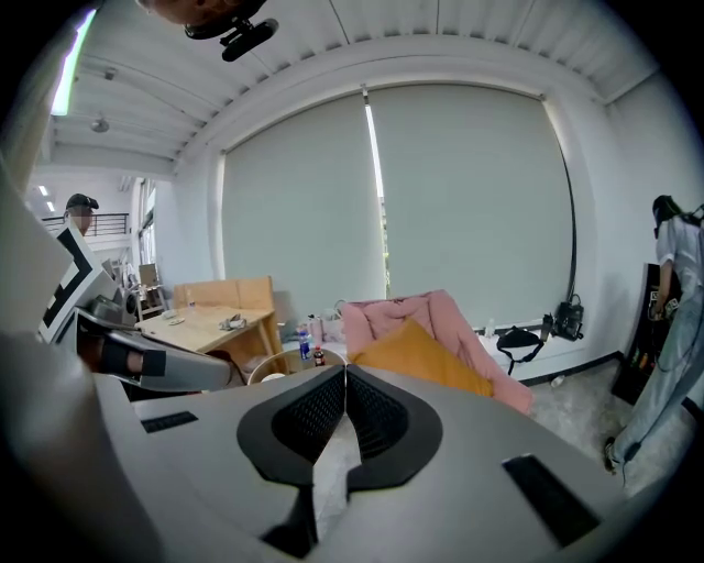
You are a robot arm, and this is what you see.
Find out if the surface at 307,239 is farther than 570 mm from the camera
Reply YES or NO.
YES
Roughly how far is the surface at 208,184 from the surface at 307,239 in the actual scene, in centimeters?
The distance is about 143.1 cm.
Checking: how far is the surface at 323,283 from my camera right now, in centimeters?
The depth is 137.0 cm.
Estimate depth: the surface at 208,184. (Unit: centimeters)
The surface at 208,184 sits about 135.2 cm away.
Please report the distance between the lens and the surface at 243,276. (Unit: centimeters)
Roughly 158.2 cm from the viewpoint.
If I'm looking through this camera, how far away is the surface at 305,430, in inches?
The depth is 2.5 in.
